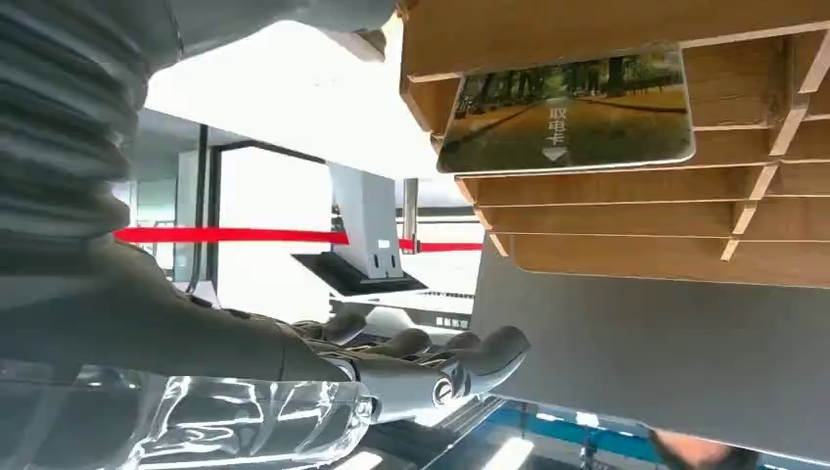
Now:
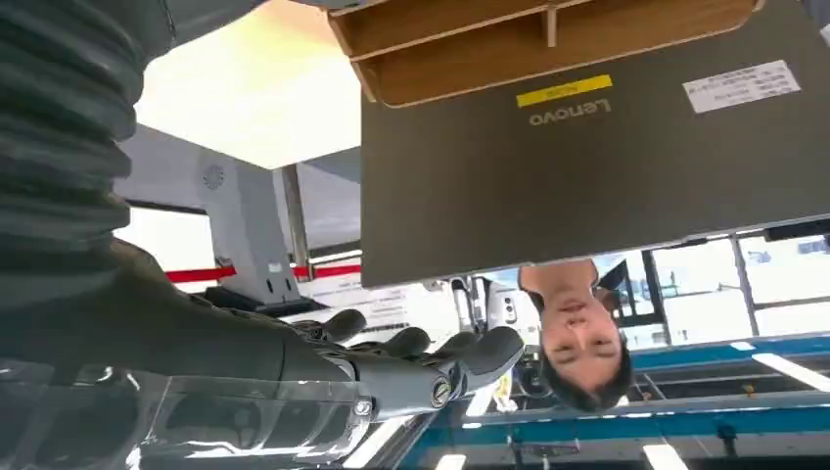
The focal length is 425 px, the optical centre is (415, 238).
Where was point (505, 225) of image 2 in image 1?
[623, 370]
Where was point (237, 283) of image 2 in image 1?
[348, 253]
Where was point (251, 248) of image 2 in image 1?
[365, 222]
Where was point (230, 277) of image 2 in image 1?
[343, 247]
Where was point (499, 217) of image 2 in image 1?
[618, 358]
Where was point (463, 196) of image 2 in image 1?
[583, 320]
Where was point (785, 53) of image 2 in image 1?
out of view
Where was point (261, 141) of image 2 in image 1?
[390, 163]
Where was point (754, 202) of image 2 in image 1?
out of view
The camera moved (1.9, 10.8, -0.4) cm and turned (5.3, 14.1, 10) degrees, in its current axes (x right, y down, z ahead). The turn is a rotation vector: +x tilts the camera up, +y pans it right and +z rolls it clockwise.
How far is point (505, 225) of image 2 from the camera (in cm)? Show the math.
Same point in image 1: (623, 370)
Lens distortion: small
Without the rotation = (623, 370) rotated by (-5.3, -14.1, -10) degrees = (531, 373)
Shift in y = 373 - 225 = 148 px
Pixels from centre = 373 - 238 = 135 px
Depth = (focal length · move down - pixels from centre · move ahead) / shift = (425 · 10.8 - 135 · (-0.4)) / 148 = (4590 - (-54)) / 148 = 4644 / 148 = 31.4 cm
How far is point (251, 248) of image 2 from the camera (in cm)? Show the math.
Same point in image 1: (365, 222)
Lens distortion: small
Without the rotation = (365, 222) rotated by (-5.3, -14.1, -10) degrees = (255, 281)
Shift in y = 281 - 248 = 33 px
Pixels from centre = 281 - 238 = 43 px
Depth = (focal length · move down - pixels from centre · move ahead) / shift = (425 · 10.8 - 43 · (-0.4)) / 33 = (4590 - (-17.2)) / 33 = 4607.2 / 33 = 139.6 cm
